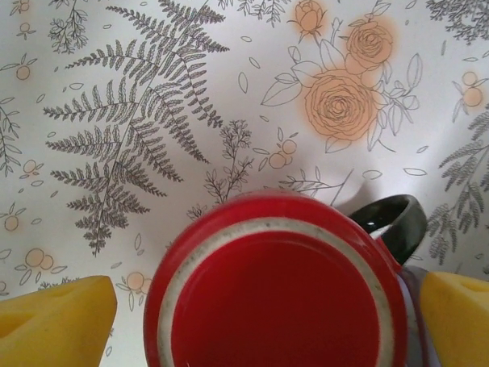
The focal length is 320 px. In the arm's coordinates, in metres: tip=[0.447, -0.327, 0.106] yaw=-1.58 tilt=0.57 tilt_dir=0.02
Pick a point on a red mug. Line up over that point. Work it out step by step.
Red mug: at (278, 294)
Going straight down, the gripper lands at: (267, 288)
Error right in the picture ≈ 0.004 m
Error up in the picture ≈ -0.001 m
Picture right, in the arm's axes = (cos(yaw), sin(yaw)) = (cos(-1.58), sin(-1.58)) = (-0.009, -1.000)
Picture up, in the arm's axes = (-sin(yaw), cos(yaw)) = (1.000, -0.009)
Move = error right * picture right + error up * picture up = 0.004 * (-0.009, -1.000) + (-0.001) * (1.000, -0.009) = (-0.001, -0.004) m
New position = tip + move = (0.447, -0.327) + (-0.001, -0.004) = (0.446, -0.331) m
Distance to move = sqrt((-0.001)^2 + (-0.004)^2) = 0.004 m
Lined up already (within 0.02 m)? 0.004 < 0.02, so yes
